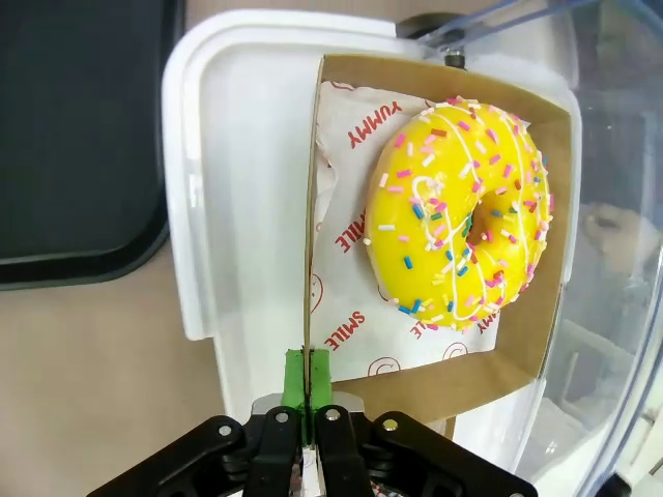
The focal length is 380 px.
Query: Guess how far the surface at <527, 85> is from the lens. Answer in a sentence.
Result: Looking through the camera, the surface at <527, 85> is about 235 mm away.
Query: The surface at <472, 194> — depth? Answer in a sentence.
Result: The distance between the lens and the surface at <472, 194> is 120 mm.
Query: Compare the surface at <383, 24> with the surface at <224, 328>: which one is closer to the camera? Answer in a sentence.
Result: Between the surface at <383, 24> and the surface at <224, 328>, the one that comes first in depth is the surface at <383, 24>.
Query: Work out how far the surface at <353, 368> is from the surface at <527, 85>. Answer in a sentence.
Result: The surface at <527, 85> lies at a distance from the surface at <353, 368> of about 237 mm.
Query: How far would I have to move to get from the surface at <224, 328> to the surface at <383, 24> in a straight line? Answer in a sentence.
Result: distance from the surface at <224, 328> to the surface at <383, 24> is roughly 204 mm
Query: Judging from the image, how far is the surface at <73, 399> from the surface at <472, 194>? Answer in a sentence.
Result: The straight-line distance between the surface at <73, 399> and the surface at <472, 194> is 276 mm.
